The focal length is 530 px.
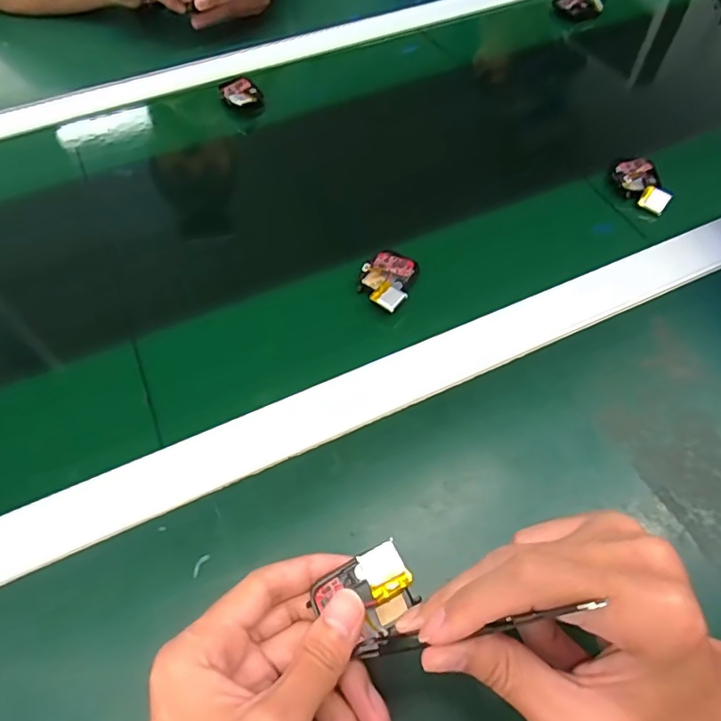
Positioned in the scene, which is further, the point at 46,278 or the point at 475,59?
the point at 475,59

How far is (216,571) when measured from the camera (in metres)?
0.30

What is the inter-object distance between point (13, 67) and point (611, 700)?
79.0cm

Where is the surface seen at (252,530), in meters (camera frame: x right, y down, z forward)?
(-0.064, 0.101, 0.312)

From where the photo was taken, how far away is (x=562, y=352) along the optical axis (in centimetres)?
36.7

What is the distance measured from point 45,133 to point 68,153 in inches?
1.10

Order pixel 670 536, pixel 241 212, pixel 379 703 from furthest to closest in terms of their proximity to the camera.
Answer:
pixel 241 212 > pixel 670 536 > pixel 379 703

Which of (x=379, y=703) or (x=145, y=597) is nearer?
(x=379, y=703)

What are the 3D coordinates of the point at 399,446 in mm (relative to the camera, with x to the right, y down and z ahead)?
(24, 54, 335)

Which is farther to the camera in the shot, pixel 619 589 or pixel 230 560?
pixel 230 560

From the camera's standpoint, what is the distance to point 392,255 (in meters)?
0.41

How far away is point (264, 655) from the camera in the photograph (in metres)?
0.25

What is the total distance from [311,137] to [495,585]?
1.14m

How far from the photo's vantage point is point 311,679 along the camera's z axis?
214mm

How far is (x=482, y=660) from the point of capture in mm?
207

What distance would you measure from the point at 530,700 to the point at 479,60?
1.32 meters

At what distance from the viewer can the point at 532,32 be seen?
1138 millimetres

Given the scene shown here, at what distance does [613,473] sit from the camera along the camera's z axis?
325mm

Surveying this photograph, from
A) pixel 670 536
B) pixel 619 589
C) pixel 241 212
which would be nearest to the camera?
pixel 619 589

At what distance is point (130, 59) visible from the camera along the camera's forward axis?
0.62 m

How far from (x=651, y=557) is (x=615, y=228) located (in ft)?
1.09

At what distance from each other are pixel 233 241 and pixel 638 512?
0.99 m

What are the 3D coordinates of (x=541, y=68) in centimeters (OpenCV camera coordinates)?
(41.0, -66.0, 119.8)
